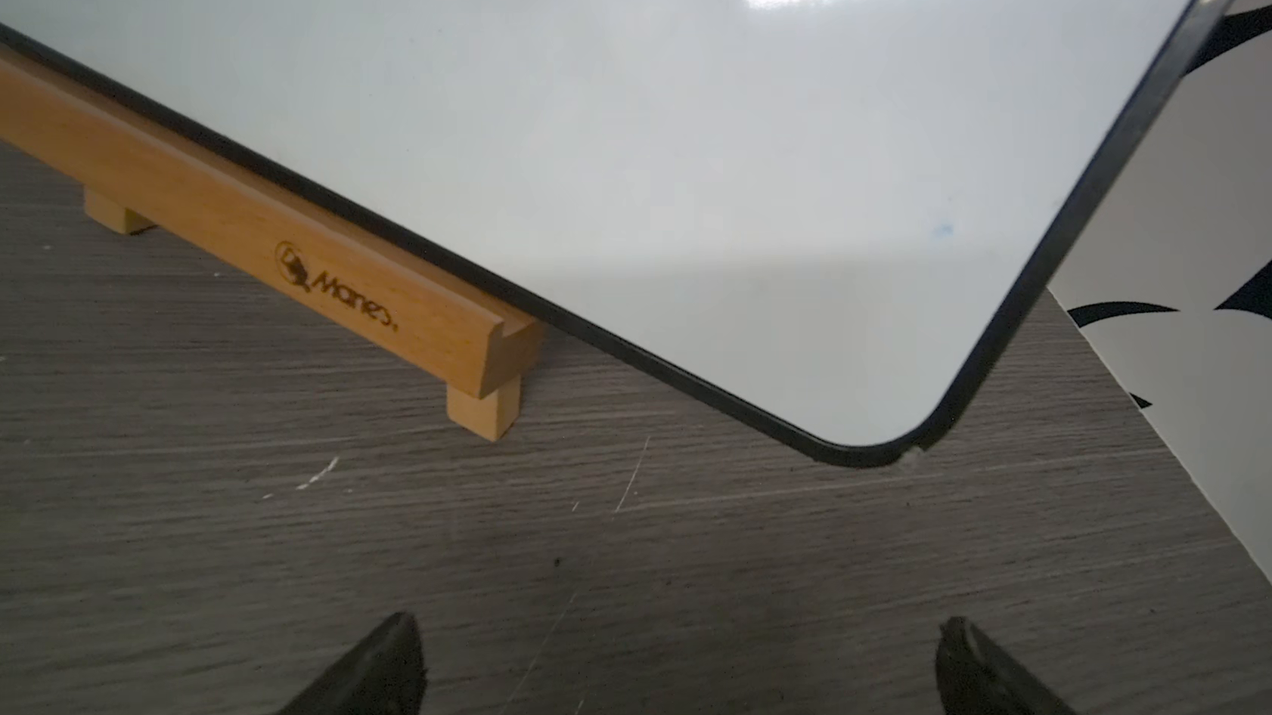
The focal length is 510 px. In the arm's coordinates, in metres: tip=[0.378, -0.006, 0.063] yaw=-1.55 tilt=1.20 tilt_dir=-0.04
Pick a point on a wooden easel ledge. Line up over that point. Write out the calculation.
Wooden easel ledge: at (232, 207)
Going straight down, the gripper lands at: (671, 696)
Gap right in the picture ≈ -0.132 m
Gap up in the picture ≈ 0.095 m
Picture right, in the arm's axes = (cos(yaw), sin(yaw)) = (cos(-1.55), sin(-1.55)) = (0.021, -1.000)
Picture up, in the arm's axes = (-sin(yaw), cos(yaw)) = (1.000, 0.021)
Move = gap right * picture right + gap up * picture up = -0.132 * (0.021, -1.000) + 0.095 * (1.000, 0.021) = (0.092, 0.134) m
New position = tip + move = (0.378, -0.006) + (0.092, 0.134) = (0.470, 0.128) m
Length of the move = sqrt(0.092^2 + 0.134^2) = 0.163 m
Already lined up (within 0.02 m)? 0.163 >= 0.02, so no
